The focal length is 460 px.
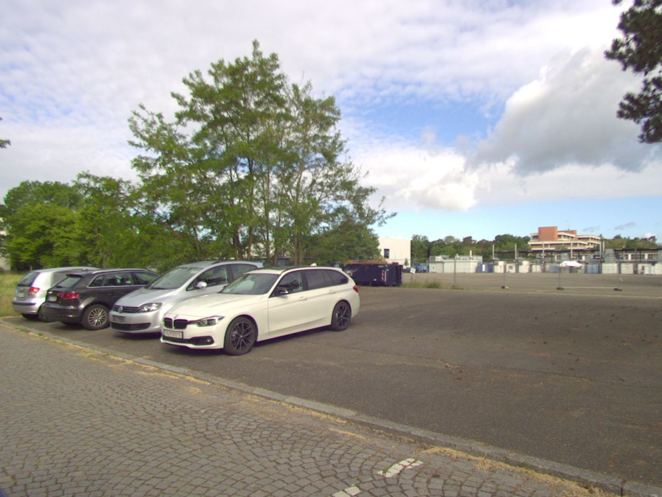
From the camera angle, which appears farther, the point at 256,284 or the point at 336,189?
the point at 336,189

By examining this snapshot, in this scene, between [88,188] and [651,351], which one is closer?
[651,351]

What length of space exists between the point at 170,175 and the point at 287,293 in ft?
34.6

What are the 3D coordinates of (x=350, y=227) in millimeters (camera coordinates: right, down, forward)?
(991, -1011, 22491)

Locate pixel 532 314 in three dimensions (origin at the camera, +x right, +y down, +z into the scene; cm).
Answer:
(524, 166, 1169)

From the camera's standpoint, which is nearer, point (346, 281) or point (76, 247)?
point (346, 281)

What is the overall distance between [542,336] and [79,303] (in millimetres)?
10315

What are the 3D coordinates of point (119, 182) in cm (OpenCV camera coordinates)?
(-778, -235, 1718)

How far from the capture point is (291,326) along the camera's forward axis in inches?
346

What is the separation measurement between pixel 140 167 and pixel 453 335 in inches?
545

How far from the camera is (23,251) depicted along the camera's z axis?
6957cm

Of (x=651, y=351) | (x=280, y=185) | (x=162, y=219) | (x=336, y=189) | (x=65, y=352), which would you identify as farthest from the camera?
(x=280, y=185)

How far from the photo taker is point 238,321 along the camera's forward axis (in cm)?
784

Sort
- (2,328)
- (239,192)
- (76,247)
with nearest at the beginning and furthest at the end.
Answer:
1. (2,328)
2. (239,192)
3. (76,247)

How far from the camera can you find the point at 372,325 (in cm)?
1083

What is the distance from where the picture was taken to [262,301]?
8.38m

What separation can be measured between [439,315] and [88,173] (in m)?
14.2

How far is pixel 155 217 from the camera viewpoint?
17.9 meters

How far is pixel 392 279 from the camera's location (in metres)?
31.5

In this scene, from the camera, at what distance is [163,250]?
16.3 metres

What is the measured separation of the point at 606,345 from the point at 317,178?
52.9 ft

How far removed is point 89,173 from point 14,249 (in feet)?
211

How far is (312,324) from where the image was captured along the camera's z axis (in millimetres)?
9281
